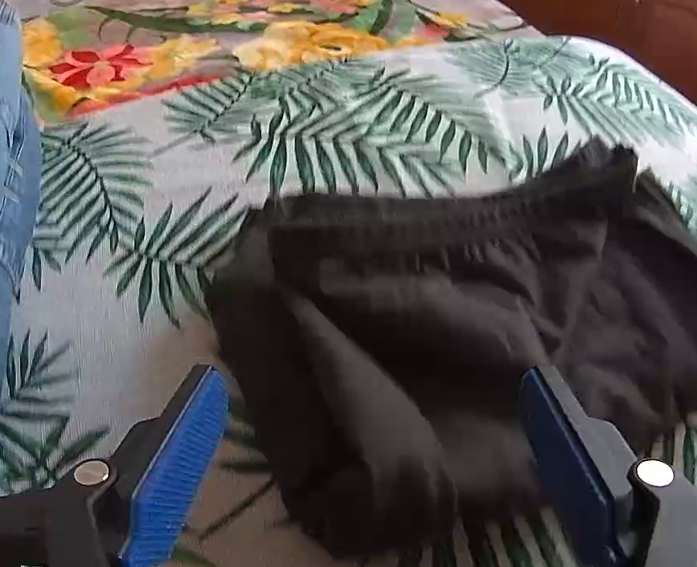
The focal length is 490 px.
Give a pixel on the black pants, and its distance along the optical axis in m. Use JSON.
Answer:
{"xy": [467, 303], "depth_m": 0.169}

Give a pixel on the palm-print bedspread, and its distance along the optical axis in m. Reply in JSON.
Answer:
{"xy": [354, 113], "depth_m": 0.285}

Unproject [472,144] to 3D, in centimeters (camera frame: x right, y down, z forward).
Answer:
(7.0, -7.8, 26.8)

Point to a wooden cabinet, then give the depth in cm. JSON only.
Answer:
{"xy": [667, 33], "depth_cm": 104.1}

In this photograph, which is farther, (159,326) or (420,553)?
(159,326)

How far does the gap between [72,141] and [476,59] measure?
0.294 metres

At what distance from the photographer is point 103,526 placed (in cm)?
6.6

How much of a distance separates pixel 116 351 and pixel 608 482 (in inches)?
6.82

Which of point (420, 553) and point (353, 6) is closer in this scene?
point (420, 553)

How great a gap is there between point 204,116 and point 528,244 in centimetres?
20.1

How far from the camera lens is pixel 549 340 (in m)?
0.169

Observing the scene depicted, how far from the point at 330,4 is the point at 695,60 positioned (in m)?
0.990

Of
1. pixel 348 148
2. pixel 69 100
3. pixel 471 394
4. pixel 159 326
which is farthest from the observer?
pixel 69 100

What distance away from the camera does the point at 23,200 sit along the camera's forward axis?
20.6 cm

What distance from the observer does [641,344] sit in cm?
17.1

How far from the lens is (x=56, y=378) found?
0.169 metres

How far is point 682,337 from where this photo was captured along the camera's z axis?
173 millimetres

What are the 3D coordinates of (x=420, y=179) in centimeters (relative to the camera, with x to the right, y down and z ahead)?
(3.7, -5.3, 24.7)

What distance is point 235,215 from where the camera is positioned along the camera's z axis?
0.227m

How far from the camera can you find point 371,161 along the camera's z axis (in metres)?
0.256
